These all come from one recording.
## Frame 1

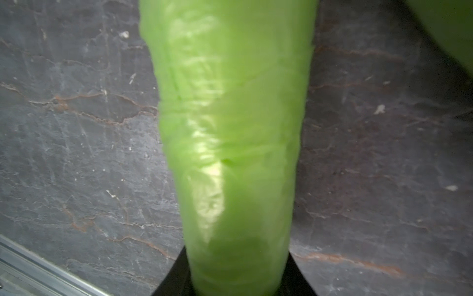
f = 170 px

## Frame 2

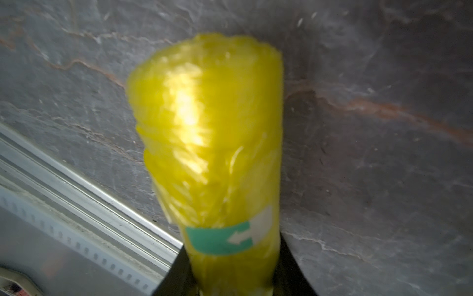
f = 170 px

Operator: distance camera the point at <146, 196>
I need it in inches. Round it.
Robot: 5
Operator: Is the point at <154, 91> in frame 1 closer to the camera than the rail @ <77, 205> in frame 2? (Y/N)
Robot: Y.
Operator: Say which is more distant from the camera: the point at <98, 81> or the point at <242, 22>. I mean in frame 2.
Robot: point at <98, 81>
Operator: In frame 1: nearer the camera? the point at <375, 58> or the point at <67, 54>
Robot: point at <375, 58>
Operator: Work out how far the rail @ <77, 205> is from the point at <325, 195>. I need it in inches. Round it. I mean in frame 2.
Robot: 8
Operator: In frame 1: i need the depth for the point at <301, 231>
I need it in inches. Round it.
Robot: 4
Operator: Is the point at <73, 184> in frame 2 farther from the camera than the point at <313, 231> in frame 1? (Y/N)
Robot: Y.
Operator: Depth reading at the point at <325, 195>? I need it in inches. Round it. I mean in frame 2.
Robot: 4
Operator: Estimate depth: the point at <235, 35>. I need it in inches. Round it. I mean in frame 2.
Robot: 3
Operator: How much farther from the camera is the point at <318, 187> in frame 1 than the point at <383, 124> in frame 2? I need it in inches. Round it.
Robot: 1
